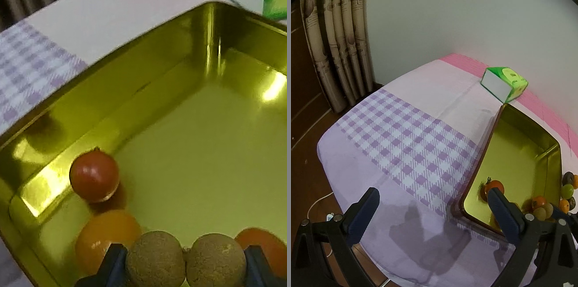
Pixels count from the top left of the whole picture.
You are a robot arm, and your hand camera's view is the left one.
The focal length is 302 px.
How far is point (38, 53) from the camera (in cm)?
28.7
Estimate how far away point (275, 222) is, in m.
0.17
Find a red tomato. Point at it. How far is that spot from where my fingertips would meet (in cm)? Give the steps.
Where the fingertips would meet: pixel (187, 256), depth ≈ 12.9 cm
Red tomato: pixel (93, 175), depth ≈ 16.6 cm
Ahead = object depth − fingertip depth = 16.6 − 12.9 = 3.7 cm
Right of the fingertips ≈ -5.3 cm
Down from the fingertips ≈ -3.5 cm
Total distance = √(ahead² + right² + down²) = √(3.7² + (-5.3)² + (-3.5)²) = 7.4 cm
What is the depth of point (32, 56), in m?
0.29
